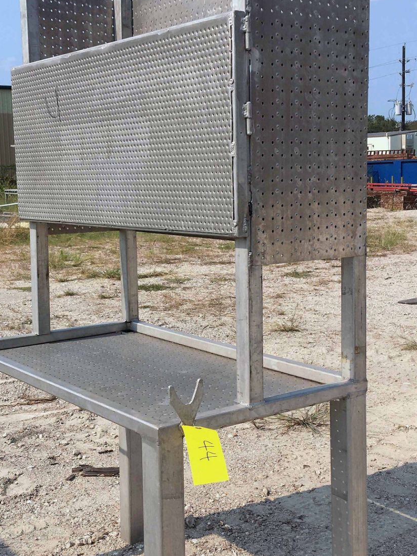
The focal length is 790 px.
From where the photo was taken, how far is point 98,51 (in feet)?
7.67

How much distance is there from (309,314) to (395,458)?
3671mm

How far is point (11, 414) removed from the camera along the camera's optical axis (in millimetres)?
4757

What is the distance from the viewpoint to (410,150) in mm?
31226

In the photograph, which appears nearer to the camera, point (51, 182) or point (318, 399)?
point (318, 399)

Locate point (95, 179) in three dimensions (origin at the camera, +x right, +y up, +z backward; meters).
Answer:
(-0.36, 0.31, -2.47)

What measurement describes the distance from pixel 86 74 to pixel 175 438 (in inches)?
47.5

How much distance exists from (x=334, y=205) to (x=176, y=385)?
29.0 inches

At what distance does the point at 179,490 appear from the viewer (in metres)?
1.87

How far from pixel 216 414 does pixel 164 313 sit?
19.2 feet

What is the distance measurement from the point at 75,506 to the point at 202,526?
611mm

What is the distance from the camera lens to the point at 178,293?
9.05 m

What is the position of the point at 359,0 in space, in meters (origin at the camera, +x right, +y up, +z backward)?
(0.40, 0.74, -2.10)

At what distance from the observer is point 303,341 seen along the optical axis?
652cm

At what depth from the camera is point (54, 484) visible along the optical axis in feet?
12.4

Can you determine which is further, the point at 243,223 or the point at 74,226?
the point at 74,226

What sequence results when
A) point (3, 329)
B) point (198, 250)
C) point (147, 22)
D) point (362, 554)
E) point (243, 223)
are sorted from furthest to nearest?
point (198, 250), point (3, 329), point (147, 22), point (362, 554), point (243, 223)

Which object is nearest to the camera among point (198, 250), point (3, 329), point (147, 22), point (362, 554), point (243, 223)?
point (243, 223)

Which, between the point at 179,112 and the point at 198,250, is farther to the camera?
the point at 198,250

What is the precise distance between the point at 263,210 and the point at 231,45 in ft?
1.32

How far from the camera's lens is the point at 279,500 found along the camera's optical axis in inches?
143

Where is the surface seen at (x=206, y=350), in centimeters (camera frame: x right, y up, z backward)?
(-1, -27, -293)

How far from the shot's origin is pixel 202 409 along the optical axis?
6.59 ft
